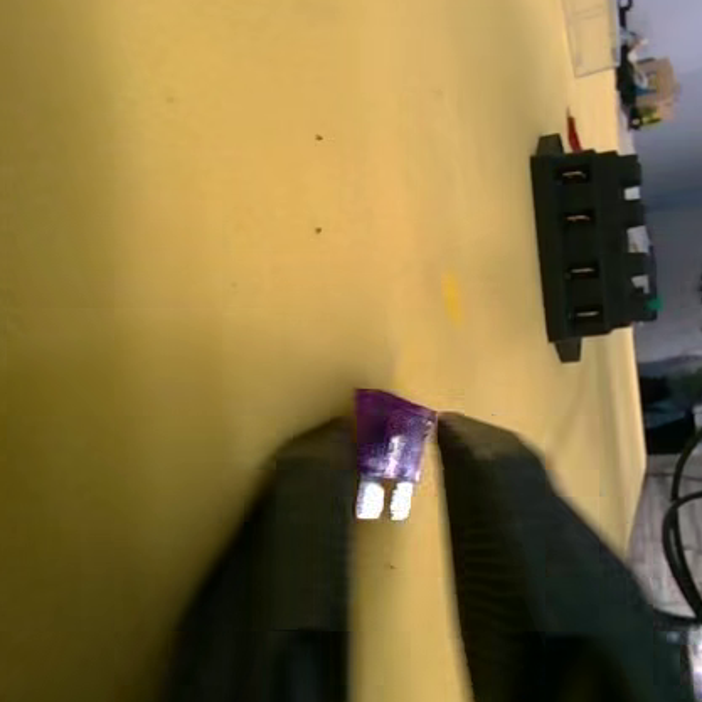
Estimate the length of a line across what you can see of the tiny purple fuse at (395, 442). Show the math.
Real span ≈ 1.9 cm
Endpoints: (395, 394), (395, 519)
Span in pixels = 519 − 394 = 125 px
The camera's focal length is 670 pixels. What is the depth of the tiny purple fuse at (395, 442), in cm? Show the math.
Distance from the camera = focal length × real span / span in pixels = 670 × 1.9 / 125 = 10.2 cm
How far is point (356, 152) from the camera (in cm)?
11.0
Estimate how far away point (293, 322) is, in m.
0.090
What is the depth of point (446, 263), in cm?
14.4
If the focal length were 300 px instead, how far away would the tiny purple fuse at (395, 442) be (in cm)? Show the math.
Distance from the camera = focal length × real span / span in pixels = 300 × 1.9 / 125 = 4.6 cm
